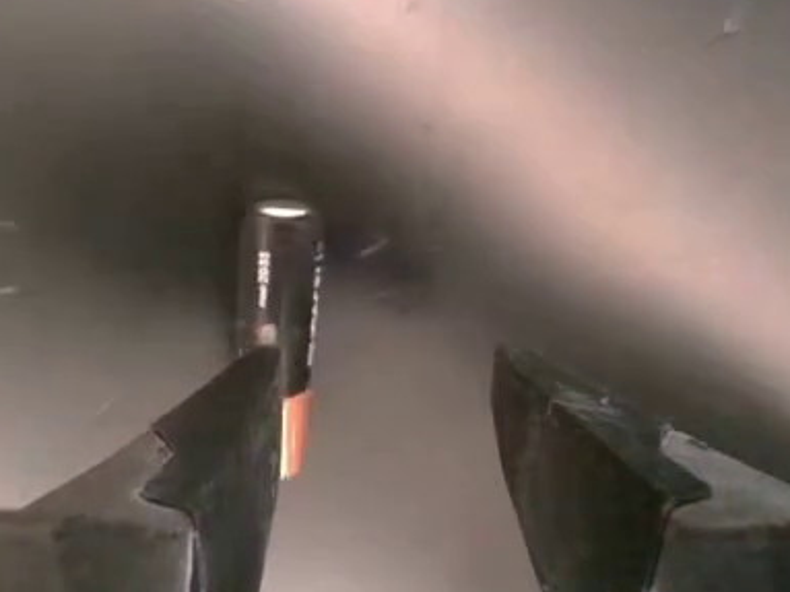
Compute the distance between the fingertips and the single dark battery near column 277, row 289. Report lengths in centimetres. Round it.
2 cm.

